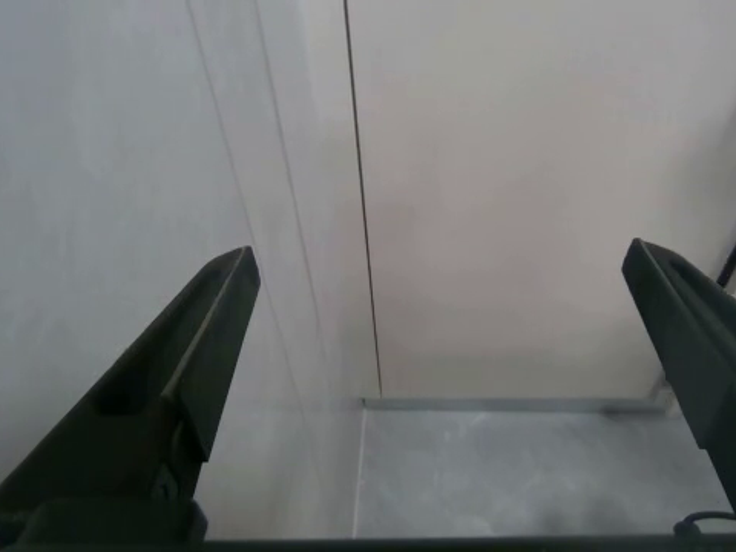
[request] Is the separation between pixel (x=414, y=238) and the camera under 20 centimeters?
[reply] no
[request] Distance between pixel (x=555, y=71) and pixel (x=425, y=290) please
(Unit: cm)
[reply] 28.1 centimeters
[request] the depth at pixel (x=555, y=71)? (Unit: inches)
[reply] 16.4 inches
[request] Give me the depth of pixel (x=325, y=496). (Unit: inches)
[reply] 22.1 inches
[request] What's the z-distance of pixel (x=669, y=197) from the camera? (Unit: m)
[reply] 0.491 meters
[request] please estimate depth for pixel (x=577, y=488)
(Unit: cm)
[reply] 73.1 centimeters
